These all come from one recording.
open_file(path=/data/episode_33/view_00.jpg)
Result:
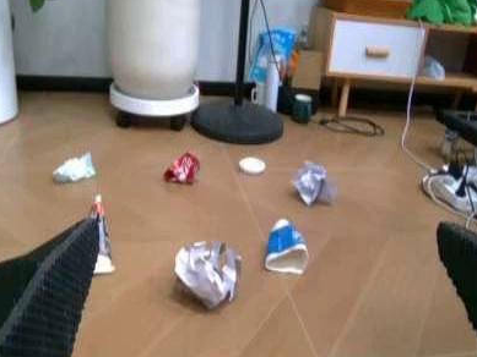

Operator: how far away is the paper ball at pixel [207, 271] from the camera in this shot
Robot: 80 centimeters.
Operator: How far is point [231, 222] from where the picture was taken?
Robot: 115 centimeters.
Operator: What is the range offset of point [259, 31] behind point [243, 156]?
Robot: 63 centimeters.
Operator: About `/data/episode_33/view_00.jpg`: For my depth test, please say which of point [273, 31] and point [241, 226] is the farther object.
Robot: Point [273, 31].
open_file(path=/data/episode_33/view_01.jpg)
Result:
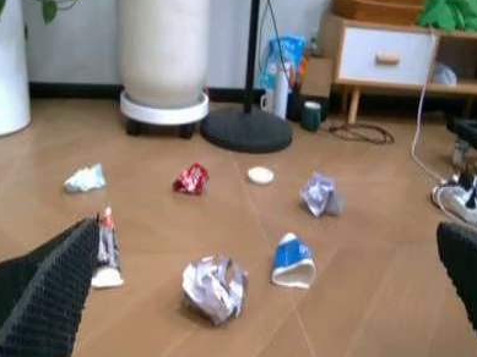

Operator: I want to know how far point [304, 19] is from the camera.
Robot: 221 centimeters.
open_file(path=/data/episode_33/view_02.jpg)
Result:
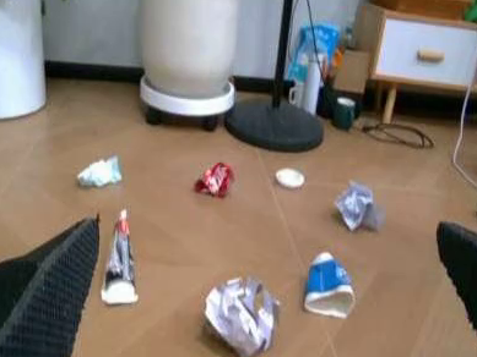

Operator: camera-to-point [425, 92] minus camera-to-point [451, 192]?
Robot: 83 centimeters.
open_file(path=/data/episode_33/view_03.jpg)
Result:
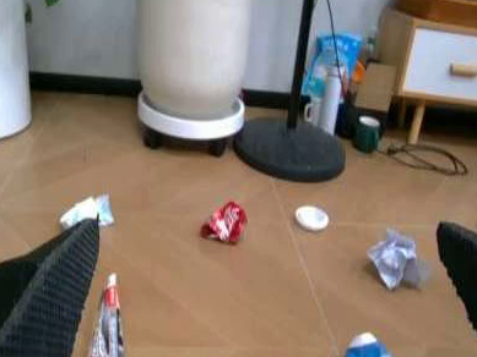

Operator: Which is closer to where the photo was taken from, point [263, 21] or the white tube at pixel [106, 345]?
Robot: The white tube at pixel [106, 345].
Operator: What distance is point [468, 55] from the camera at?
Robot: 162 centimeters.
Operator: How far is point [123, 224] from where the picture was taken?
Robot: 102 centimeters.
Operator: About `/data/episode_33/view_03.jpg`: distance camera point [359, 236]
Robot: 112 centimeters.
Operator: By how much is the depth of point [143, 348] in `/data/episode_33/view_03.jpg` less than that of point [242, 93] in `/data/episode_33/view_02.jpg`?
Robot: 135 centimeters.
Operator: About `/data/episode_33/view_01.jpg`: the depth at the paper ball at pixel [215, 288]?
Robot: 81 centimeters.
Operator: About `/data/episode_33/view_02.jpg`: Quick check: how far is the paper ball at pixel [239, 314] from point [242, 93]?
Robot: 146 centimeters.
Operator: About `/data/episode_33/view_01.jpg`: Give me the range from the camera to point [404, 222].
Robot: 131 centimeters.
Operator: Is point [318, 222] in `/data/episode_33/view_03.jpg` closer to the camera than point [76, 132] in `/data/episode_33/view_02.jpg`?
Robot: Yes.
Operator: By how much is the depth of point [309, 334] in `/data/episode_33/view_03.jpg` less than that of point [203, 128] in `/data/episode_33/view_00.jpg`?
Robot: 89 centimeters.
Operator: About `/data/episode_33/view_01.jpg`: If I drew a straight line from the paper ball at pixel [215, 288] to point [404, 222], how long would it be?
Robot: 78 centimeters.
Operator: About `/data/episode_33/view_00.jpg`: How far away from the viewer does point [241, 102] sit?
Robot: 181 centimeters.
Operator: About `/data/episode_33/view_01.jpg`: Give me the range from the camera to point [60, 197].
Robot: 123 centimeters.
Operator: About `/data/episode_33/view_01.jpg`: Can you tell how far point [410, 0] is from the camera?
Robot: 197 centimeters.
